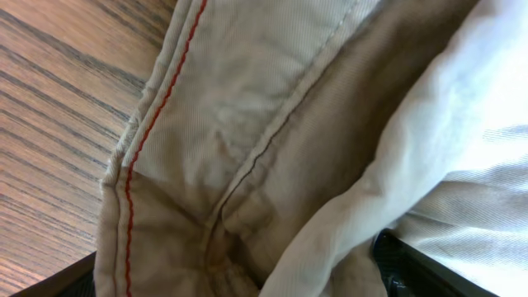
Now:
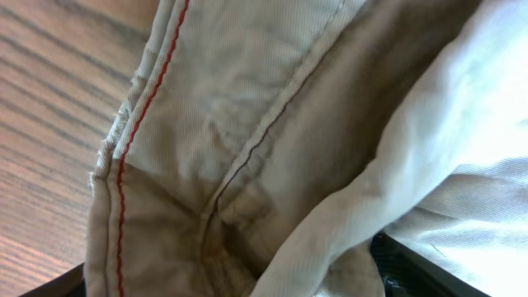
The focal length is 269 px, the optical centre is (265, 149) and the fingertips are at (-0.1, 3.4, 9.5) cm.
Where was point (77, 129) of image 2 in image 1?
[88, 164]
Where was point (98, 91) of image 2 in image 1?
[109, 131]
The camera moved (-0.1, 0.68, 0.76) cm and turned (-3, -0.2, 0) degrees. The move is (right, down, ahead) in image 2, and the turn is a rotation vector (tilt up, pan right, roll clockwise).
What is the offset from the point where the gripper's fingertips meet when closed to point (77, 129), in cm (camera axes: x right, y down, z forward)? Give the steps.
Same point in image 1: (88, 164)
Lens distortion: small
Corrected for the turn = (88, 164) rotated by (3, 0.2, 0) degrees = (90, 150)
Shift in y = 150 − 129 = 21 px
Pixels from centre = 150 − 149 = 1 px
Depth = (focal length × move down − pixels from centre × move ahead) ÷ shift = (269 × 0.68 − 1 × 0.76) ÷ 21 = (182.92 − 0.76) ÷ 21 = 182.16 ÷ 21 = 8.7 cm
Right of the camera = (x − centre x) × depth ÷ focal length = (77 − 265) × 8.7 ÷ 269 = -6.1 cm
Down from the camera = (y − centre y) × depth ÷ focal length = (129 − 149) × 8.7 ÷ 269 = -0.6 cm
From the fingertips = (right, down, depth) − fingertips = (-6.1, -0.6, 8.7) − (-0.1, 3.4, 9.5) = (-6.0, -4.0, -0.8) cm
Would closing now pinch that exact spot? no
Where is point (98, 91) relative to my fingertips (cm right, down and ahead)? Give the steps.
Same point in image 1: (109, 131)
Lens distortion: small
Corrected for the turn = (109, 131) rotated by (3, 0.2, 0) degrees = (109, 117)
Shift in y = 117 − 91 = 26 px
Pixels from centre = 117 − 149 = -32 px
Depth = (focal length × move down − pixels from centre × move ahead) ÷ shift = (269 × 0.68 − (-32) × 0.76) ÷ 26 = (182.92 − (-24.32)) ÷ 26 = 207.24 ÷ 26 = 8.0 cm
Right of the camera = (x − centre x) × depth ÷ focal length = (98 − 265) × 8.0 ÷ 269 = -5.0 cm
Down from the camera = (y − centre y) × depth ÷ focal length = (91 − 149) × 8.0 ÷ 269 = -1.7 cm
From the fingertips = (right, down, depth) − fingertips = (-5.0, -1.7, 8.0) − (-0.1, 3.4, 9.5) = (-4.9, -5.1, -1.5) cm
Would closing now pinch that exact spot? no
